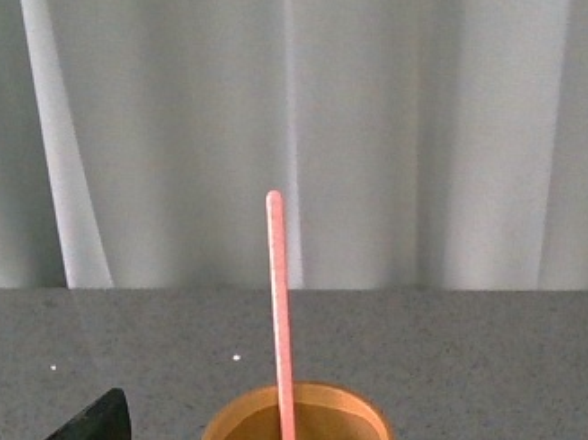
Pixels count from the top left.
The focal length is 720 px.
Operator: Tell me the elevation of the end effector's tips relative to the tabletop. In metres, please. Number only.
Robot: 0.281
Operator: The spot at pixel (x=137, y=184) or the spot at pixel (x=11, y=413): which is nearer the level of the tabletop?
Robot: spot at pixel (x=11, y=413)
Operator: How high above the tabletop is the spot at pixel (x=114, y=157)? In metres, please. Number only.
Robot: 0.132
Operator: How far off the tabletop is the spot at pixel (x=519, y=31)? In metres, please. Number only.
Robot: 0.229
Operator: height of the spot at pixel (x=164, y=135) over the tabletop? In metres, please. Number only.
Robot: 0.145
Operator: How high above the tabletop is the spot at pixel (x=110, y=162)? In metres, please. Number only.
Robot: 0.129
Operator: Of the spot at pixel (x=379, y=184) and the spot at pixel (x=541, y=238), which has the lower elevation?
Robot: spot at pixel (x=541, y=238)
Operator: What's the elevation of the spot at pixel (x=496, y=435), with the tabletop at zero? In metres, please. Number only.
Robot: 0.000
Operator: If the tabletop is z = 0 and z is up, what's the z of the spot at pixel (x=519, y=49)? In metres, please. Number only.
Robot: 0.216
